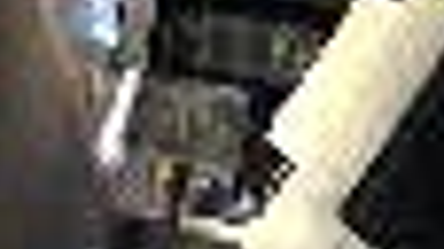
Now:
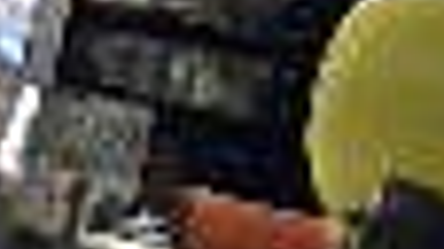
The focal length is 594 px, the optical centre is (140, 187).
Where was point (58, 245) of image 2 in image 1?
[161, 230]
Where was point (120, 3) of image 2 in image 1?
out of view
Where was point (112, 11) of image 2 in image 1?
out of view
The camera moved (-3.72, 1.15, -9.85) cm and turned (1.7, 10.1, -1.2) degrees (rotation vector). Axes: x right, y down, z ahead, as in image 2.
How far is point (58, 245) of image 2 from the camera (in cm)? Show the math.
Match in image 1: (161, 230)
Lens distortion: small
With the camera's turn undone = (161, 230) rotated by (-1.7, -10.1, 1.2) degrees = (55, 248)
Shift in x = 55 - 58 = -3 px, too small to triangulate
Depth by eye ≈ 542.3 cm
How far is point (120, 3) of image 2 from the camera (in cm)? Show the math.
Match in image 1: out of view, so can't triangulate
Depth by eye ≈ 351.3 cm
